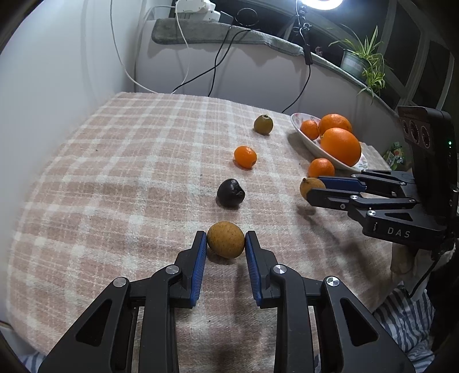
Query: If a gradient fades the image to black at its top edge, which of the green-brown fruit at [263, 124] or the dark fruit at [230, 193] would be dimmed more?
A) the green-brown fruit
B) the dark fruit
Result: A
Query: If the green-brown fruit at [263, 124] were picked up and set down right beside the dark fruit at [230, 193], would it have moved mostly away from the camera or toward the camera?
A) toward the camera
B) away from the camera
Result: A
